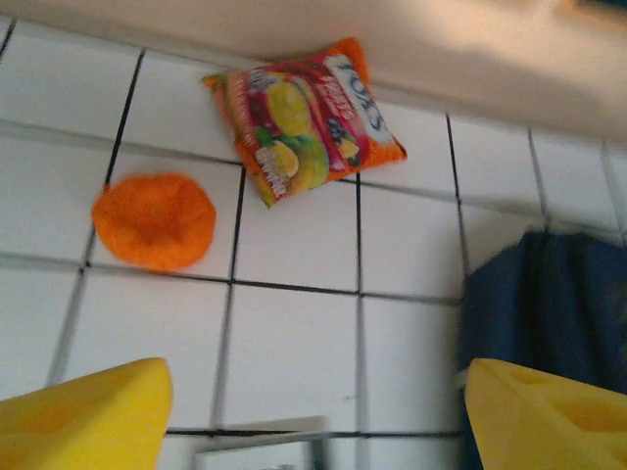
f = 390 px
Approach-axis distance from fingertips to the red-orange snack packet seen at (305, 117), please. Answer: 25.1 centimeters
Lining up with the red-orange snack packet seen at (305, 117) — what's the left/right and up/down move for the gripper? Answer: Left 0.8 centimeters / up 2.0 centimeters
